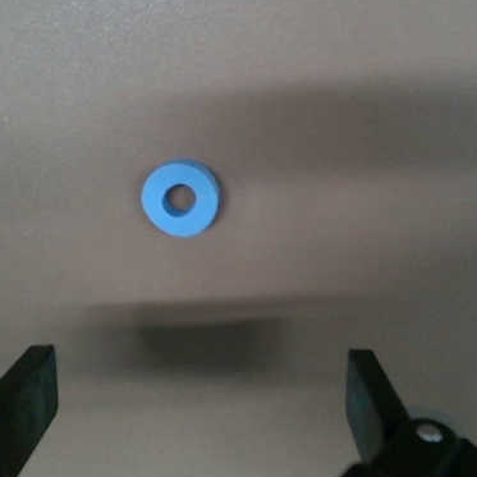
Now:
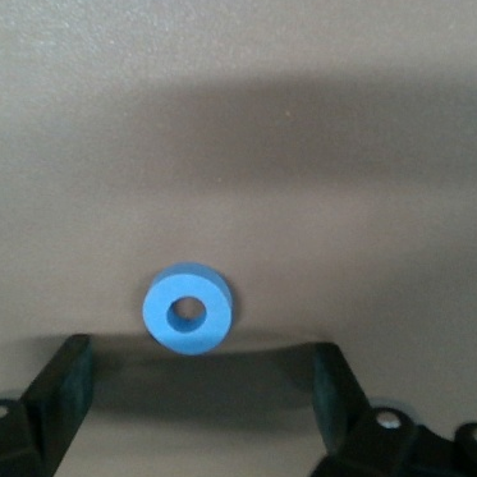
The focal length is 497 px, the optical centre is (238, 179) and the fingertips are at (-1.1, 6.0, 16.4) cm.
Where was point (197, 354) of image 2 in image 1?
[186, 237]
